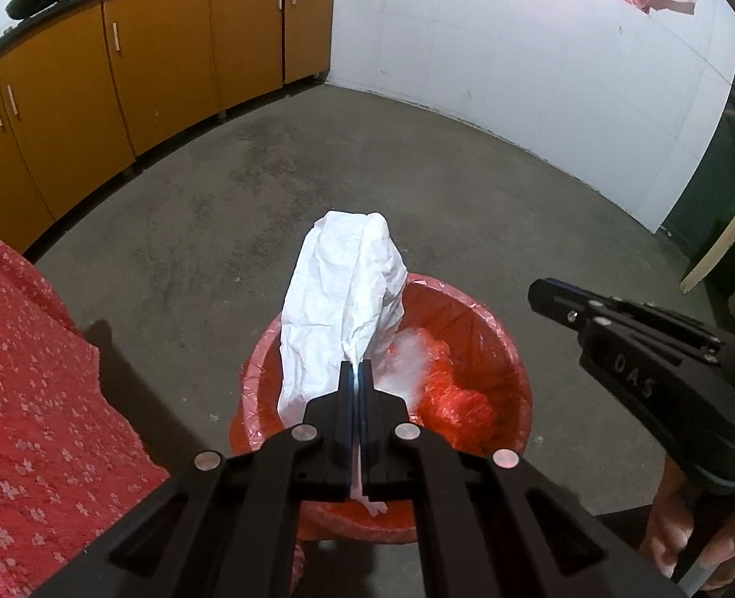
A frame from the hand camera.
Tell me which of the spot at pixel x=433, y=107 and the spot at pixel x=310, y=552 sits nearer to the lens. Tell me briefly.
Closer: the spot at pixel x=310, y=552
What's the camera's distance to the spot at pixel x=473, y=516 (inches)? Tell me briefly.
Close to 1.9in.
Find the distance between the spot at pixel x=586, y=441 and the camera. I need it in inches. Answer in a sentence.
The camera is 19.8in from the spot at pixel x=586, y=441.
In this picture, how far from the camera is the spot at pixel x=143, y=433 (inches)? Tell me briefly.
17.0in, roughly.
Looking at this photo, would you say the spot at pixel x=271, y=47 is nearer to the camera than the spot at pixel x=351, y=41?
Yes.
